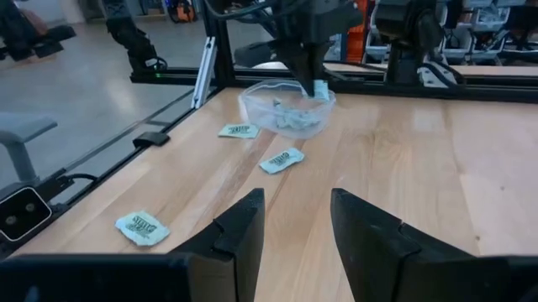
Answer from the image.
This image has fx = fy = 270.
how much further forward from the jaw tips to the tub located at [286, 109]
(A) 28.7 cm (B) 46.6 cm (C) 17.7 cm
A
